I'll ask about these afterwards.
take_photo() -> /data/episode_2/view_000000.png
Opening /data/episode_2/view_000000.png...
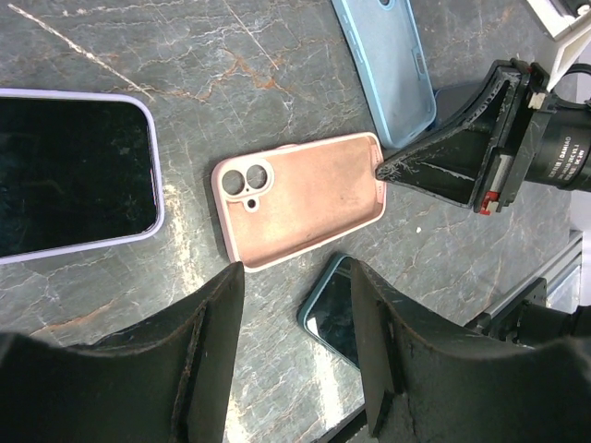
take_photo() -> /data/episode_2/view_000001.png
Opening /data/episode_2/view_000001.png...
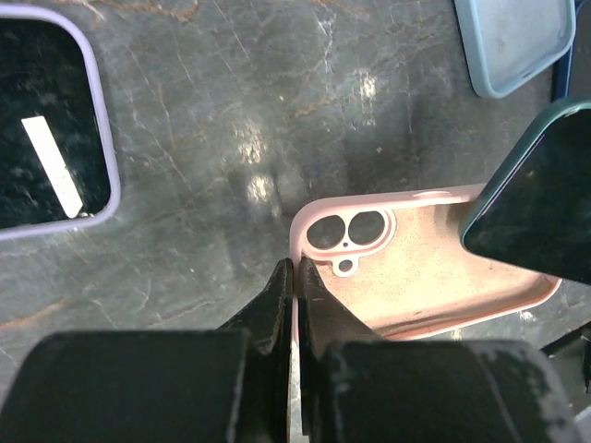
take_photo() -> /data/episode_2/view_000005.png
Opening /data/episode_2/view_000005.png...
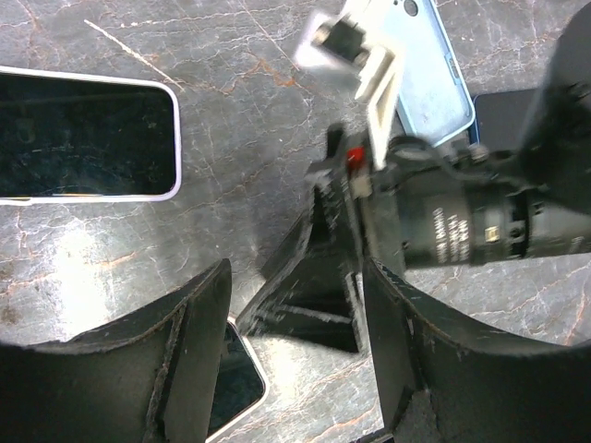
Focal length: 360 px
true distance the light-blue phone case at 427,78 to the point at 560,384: 335 millimeters.
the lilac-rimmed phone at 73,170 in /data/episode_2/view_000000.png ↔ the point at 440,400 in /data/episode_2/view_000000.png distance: 183 millimeters.
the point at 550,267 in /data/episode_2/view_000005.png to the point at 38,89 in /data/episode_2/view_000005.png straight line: 487 millimeters.
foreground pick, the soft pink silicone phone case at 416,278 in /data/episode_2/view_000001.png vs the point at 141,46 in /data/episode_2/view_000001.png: The point at 141,46 in /data/episode_2/view_000001.png.
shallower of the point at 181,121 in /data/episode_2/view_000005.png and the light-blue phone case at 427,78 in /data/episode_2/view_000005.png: The point at 181,121 in /data/episode_2/view_000005.png.
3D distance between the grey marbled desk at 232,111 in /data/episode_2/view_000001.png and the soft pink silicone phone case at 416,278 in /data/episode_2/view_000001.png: 115 millimeters.
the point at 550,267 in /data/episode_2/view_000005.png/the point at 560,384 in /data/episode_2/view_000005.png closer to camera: The point at 560,384 in /data/episode_2/view_000005.png.
